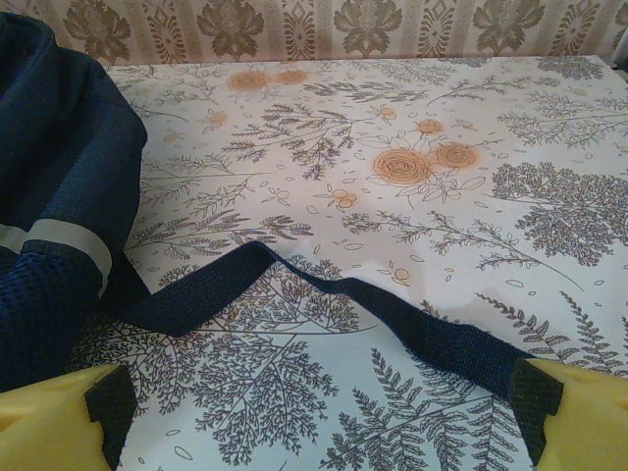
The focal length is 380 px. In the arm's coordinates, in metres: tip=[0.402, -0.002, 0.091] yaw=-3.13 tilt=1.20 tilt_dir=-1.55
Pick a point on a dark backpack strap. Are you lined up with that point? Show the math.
Dark backpack strap: at (392, 314)
Spot straight below the gripper: (327, 461)
Gap right in the image: about 0.033 m
Gap up in the image: about 0.061 m
Image right, in the arm's axes = (cos(yaw), sin(yaw)) = (cos(-3.13), sin(-3.13)) = (-1.000, -0.012)
Image up, in the arm's axes = (-sin(yaw), cos(yaw)) = (0.012, -1.000)
Move = gap right * image right + gap up * image up = 0.033 * (-1.000, -0.012) + 0.061 * (0.012, -1.000) = (-0.032, -0.061) m
New position = tip + move = (0.402, -0.002) + (-0.032, -0.061) = (0.370, -0.063) m
Length of the move = sqrt((-0.032)^2 + (-0.061)^2) = 0.069 m
Lined up (within 0.02 m)? 0.069 >= 0.02, so no
